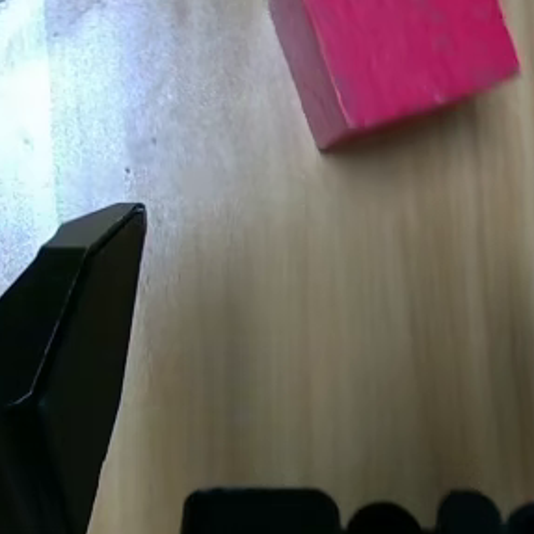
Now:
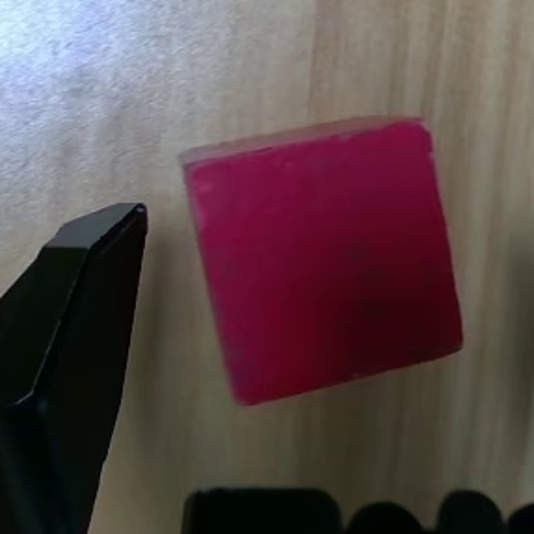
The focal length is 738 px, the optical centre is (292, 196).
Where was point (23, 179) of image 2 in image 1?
[149, 36]
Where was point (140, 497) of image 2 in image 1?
[272, 288]
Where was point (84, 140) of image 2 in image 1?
[193, 1]
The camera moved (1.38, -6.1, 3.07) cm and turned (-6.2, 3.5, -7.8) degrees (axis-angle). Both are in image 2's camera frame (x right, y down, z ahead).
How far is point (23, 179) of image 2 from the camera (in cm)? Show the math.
In image 1: (149, 36)
Lens distortion: small
Corrected for the turn = (149, 36) rotated by (6.2, -3.5, 7.8) degrees = (126, -75)
Shift in y = -75 - 179 = -254 px
Pixels from centre = -75 - 196 = -271 px
Depth = (focal length * move down - pixels from centre * move ahead) / shift = (738 * (-6.1) - (-271) * 3.07) / (-254) = (-4501.8 - (-831.97)) / (-254) = -3669.83 / (-254) = 14.4 cm
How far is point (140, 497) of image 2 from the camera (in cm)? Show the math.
In image 1: (272, 288)
Lens distortion: small
Corrected for the turn = (272, 288) rotated by (6.2, -3.5, 7.8) degrees = (220, 201)
Shift in y = 201 - 497 = -296 px
Pixels from centre = 201 - 196 = 5 px
Depth = (focal length * move down - pixels from centre * move ahead) / shift = (738 * (-6.1) - 5 * 3.07) / (-296) = (-4501.8 - 15.35) / (-296) = -4517.15 / (-296) = 15.3 cm
